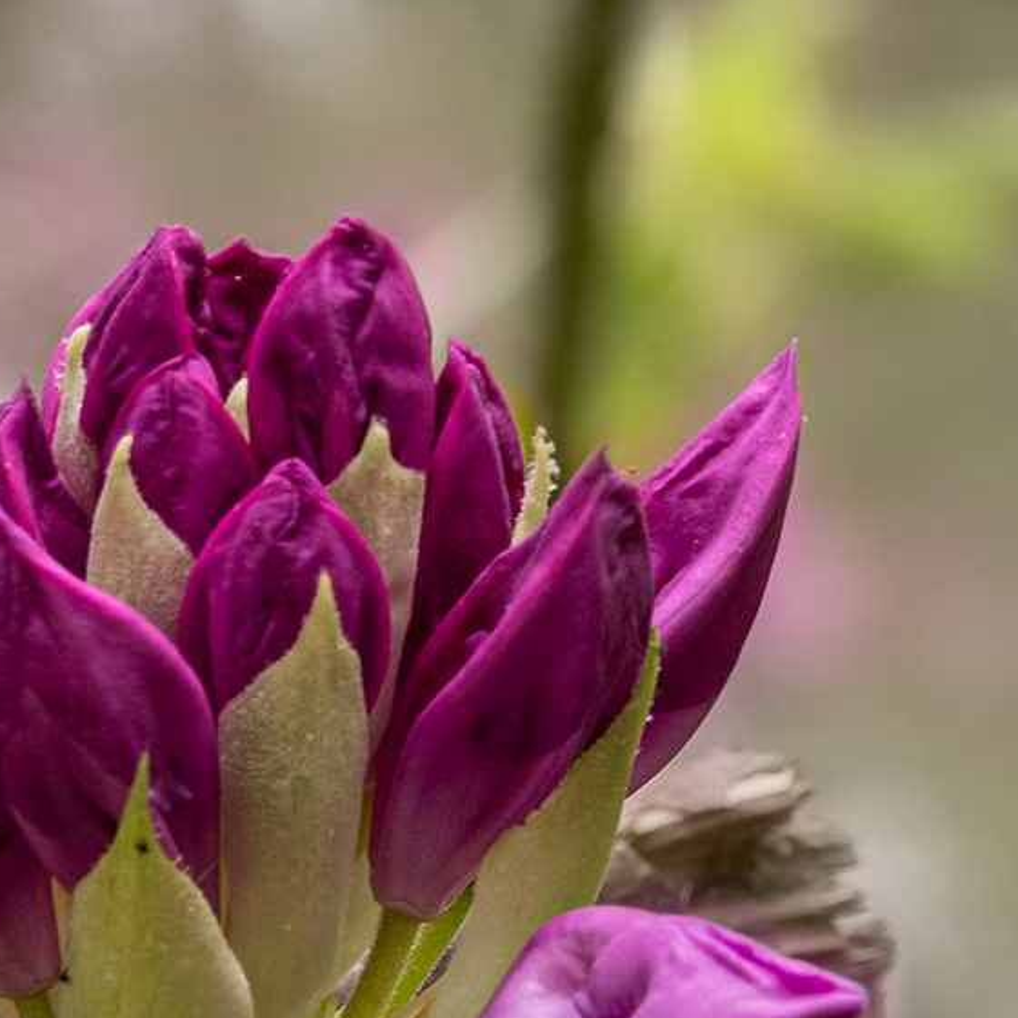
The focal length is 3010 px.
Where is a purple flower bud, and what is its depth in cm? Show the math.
Position in the image: (509, 691)
Opposite edges: (382, 900), (626, 482)
Size in the image = sqrt((626 - 382)^2 + (900 - 482)^2) = 484 px
True size ≈ 2.9 cm
Distance = focal length * true size / size in the image = 3010 * 2.9 / 484 = 18.0 cm
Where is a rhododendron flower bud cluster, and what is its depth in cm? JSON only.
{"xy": [309, 744], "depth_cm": 17.8}
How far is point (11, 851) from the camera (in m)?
0.181
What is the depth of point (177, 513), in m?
0.186
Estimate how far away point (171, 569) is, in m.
0.184
